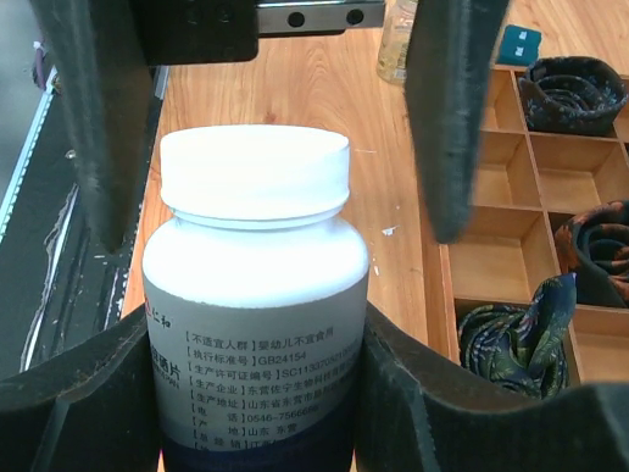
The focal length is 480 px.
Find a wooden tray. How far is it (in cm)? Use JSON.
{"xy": [538, 179], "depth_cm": 39.7}
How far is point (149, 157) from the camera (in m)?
0.47
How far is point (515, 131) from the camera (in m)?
0.42
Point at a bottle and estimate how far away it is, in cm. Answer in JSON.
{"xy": [256, 271], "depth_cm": 8.5}
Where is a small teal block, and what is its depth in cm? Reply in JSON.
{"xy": [519, 48], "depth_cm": 51.7}
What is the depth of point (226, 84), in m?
0.52
